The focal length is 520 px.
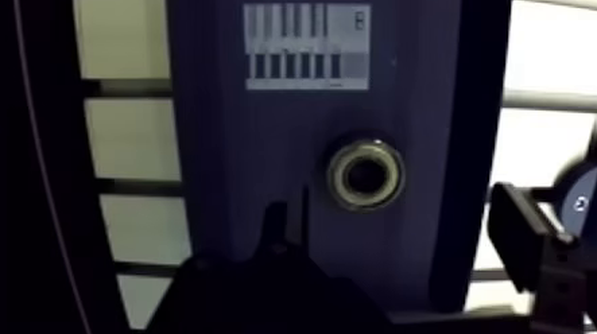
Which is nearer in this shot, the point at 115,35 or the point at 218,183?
the point at 115,35

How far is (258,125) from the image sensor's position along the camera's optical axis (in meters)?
0.22

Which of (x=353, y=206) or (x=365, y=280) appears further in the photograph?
(x=365, y=280)

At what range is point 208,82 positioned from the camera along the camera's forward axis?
20.7 centimetres

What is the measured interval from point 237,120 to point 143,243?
8.8cm

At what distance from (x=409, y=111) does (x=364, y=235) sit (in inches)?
2.51

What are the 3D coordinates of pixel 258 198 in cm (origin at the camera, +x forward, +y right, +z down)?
(23.3, -1.8, 1.4)

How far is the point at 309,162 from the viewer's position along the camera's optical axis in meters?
0.23

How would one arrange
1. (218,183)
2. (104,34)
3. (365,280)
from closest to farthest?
(104,34) → (218,183) → (365,280)

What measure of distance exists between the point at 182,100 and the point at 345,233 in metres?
0.10

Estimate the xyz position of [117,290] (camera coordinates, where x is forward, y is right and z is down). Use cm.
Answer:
(27.0, -10.0, 6.9)

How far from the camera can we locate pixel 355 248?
244 millimetres

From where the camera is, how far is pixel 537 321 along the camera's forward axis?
0.305 feet

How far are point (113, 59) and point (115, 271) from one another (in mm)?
118

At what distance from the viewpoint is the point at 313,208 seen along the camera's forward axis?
0.23 meters

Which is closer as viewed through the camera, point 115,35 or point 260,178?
point 115,35

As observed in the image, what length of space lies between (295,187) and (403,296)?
8.3 cm

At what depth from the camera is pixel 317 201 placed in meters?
0.23

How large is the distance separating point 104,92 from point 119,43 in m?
0.03

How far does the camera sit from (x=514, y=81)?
0.700ft

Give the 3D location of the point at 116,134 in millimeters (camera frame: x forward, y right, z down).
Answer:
(228, -84, -15)

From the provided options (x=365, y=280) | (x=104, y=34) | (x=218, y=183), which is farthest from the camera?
(x=365, y=280)

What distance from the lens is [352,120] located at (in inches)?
8.50
